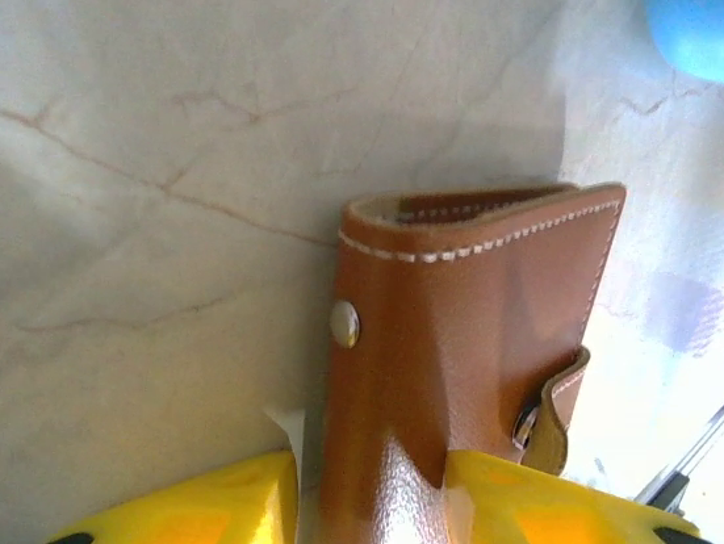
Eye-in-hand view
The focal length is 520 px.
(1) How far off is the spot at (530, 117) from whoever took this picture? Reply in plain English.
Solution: 10.5cm, roughly.
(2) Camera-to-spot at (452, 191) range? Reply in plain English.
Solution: 9.3cm from the camera.
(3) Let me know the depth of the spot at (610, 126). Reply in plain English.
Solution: Approximately 13.0cm.
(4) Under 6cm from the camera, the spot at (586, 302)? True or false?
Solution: false
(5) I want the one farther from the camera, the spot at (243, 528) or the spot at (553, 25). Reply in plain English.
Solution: That would be the spot at (553, 25).
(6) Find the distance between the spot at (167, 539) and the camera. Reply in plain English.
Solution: 6.7cm or so.
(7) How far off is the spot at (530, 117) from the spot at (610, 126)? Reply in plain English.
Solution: ~3.8cm
